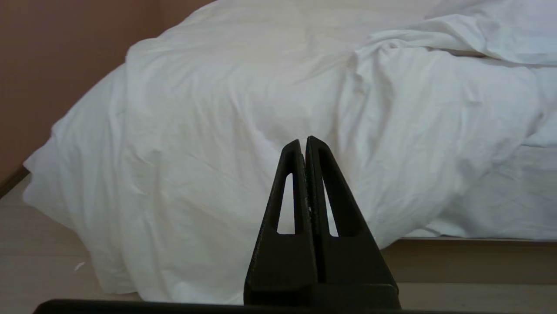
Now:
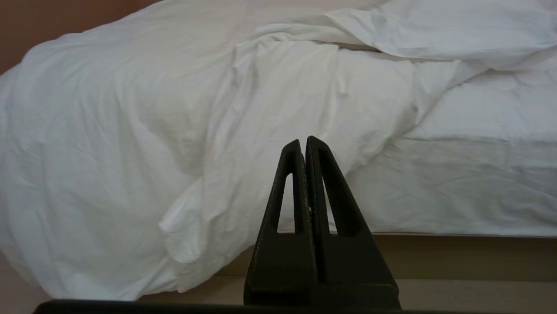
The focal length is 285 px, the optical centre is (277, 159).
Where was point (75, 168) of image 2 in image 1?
[189, 176]
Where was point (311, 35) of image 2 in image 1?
[425, 41]
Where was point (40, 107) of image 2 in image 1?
[153, 114]
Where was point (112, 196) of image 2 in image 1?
[227, 203]
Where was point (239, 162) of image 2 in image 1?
[386, 171]
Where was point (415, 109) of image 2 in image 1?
[541, 115]
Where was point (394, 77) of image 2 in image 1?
[518, 84]
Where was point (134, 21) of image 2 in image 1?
[205, 25]
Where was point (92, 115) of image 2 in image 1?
[207, 122]
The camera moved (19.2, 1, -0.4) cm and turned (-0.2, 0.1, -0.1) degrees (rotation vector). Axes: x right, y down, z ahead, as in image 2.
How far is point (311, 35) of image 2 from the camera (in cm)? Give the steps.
In image 1: (425, 41)
Lens distortion: small
Corrected for the turn = (425, 41) rotated by (0.2, -0.1, 0.1) degrees = (425, 40)
Shift in x = 425 − 311 = 114 px
Pixels from centre = 425 − 277 = 148 px
Depth = (focal length × move right − pixels from centre × move ahead) / shift = (285 × 19.2 − 148 × (-0.4)) / 114 = (5472 − (-59.2)) / 114 = 5531.2 / 114 = 48.5 cm
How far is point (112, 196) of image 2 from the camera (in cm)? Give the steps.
In image 1: (227, 203)
Lens distortion: small
Corrected for the turn = (227, 203) rotated by (0.2, -0.1, 0.1) degrees = (226, 202)
Shift in x = 226 − 112 = 114 px
Pixels from centre = 226 − 277 = -51 px
Depth = (focal length × move right − pixels from centre × move ahead) / shift = (285 × 19.2 − (-51) × (-0.4)) / 114 = (5472 − 20.4) / 114 = 5451.6 / 114 = 47.8 cm
